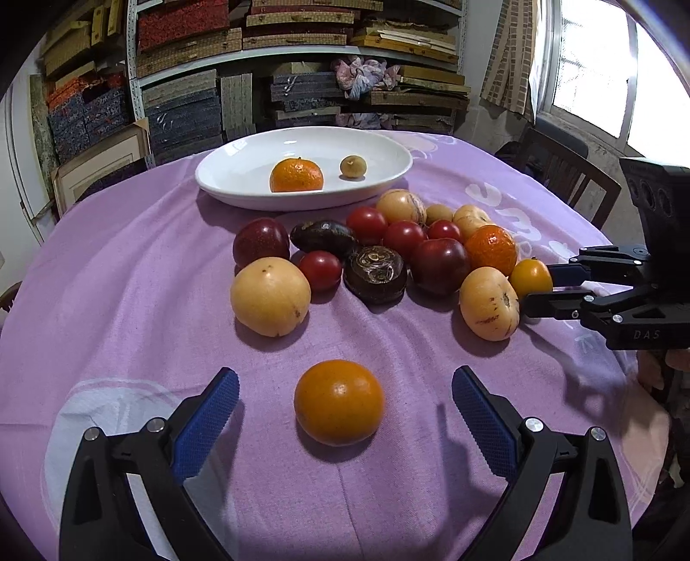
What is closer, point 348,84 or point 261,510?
point 261,510

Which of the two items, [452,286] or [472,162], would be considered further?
[472,162]

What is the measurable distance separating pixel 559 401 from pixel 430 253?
0.13 m

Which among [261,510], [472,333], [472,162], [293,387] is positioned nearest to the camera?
[261,510]

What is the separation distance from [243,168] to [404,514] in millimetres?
374

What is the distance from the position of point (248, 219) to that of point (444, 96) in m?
1.64

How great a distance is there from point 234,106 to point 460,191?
128.9 centimetres

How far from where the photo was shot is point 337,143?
1.170 ft

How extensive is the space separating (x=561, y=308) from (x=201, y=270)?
0.26 meters

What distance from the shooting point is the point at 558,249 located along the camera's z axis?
237mm

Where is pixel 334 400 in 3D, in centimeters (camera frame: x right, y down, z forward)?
(-0.4, 4.0, 9.4)

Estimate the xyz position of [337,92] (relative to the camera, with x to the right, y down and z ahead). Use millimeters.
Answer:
(-48, -1072, 1123)

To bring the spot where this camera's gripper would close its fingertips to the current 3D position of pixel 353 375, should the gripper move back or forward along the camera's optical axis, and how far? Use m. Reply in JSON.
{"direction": "back", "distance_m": 0.029}

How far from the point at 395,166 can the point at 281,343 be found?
0.25 m

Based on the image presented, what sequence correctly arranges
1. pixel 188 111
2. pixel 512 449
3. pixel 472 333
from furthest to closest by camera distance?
pixel 188 111, pixel 472 333, pixel 512 449

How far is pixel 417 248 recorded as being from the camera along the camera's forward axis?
16.7 cm

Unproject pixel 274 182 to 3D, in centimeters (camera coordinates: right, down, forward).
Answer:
(-6.0, -9.3, 20.4)

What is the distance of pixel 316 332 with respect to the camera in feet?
0.50

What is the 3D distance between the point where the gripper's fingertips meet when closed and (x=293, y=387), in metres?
0.03

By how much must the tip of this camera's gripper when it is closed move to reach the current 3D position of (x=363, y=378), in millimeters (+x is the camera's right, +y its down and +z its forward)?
(7, -1, -29)

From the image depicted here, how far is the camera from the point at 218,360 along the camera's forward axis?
134 mm

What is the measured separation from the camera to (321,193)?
0.20 meters

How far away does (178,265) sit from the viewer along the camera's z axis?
184 millimetres

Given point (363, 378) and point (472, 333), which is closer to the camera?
point (363, 378)

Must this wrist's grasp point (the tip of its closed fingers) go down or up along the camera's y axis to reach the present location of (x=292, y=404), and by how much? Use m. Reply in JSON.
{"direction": "down", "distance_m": 0.020}

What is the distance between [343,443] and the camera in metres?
0.09

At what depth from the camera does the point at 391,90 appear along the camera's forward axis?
1.11 m
